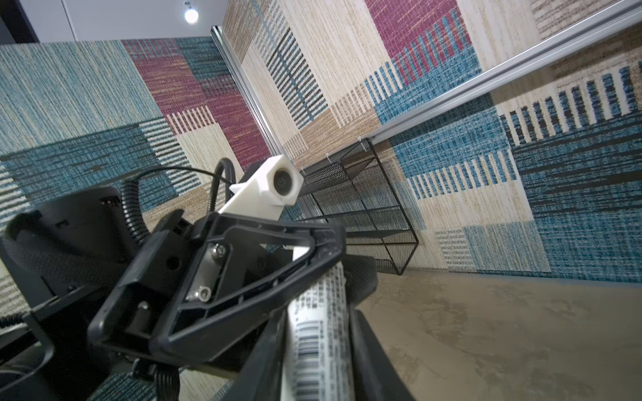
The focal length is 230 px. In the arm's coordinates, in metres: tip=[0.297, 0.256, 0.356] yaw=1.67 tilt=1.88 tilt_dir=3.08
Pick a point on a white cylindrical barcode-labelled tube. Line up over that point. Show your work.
White cylindrical barcode-labelled tube: pixel (321, 330)
Going straight down, the gripper lands at: (315, 326)
Offset right in the picture ≈ 0.006 m
Offset up in the picture ≈ -0.014 m
Picture right, in the arm's axes = (cos(yaw), sin(yaw)) = (cos(1.67), sin(1.67)) = (-0.099, 0.995)
Picture up, in the arm's axes = (-sin(yaw), cos(yaw)) = (-0.995, -0.099)
Move = offset right × picture right + offset up × picture up = 0.006 × (-0.099, 0.995) + (-0.014) × (-0.995, -0.099) = (0.013, 0.007) m
Target = tip + move = (0.297, 0.256) + (0.013, 0.007) = (0.310, 0.263) m
Length of the move = √(0.013² + 0.007²) = 0.015 m
Lined up before moving (within 0.02 m)? 0.015 < 0.02, so yes
